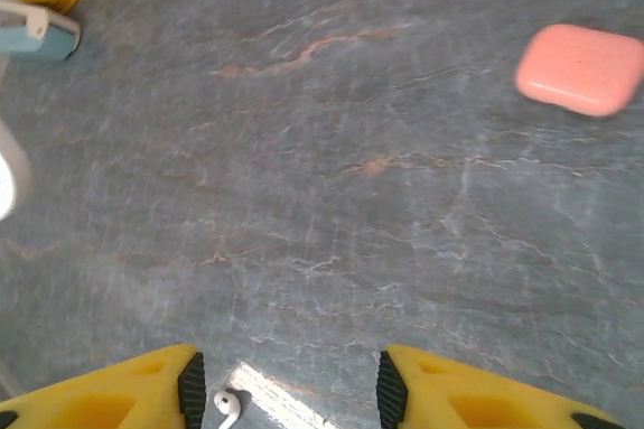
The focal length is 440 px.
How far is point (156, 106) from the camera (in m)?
0.43
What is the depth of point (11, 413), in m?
0.06
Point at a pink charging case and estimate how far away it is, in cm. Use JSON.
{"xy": [582, 70], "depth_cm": 24.0}
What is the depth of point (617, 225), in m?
0.24
